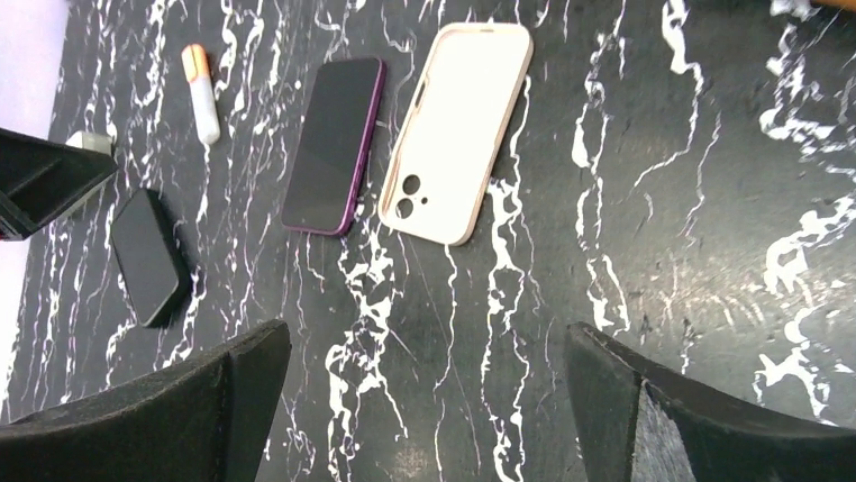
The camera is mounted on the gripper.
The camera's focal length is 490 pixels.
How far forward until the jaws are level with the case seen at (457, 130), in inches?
8 inches
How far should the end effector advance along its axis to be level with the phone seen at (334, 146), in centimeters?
25 centimeters
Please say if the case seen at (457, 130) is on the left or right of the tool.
right
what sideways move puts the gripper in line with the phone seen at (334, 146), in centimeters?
8 centimeters to the left
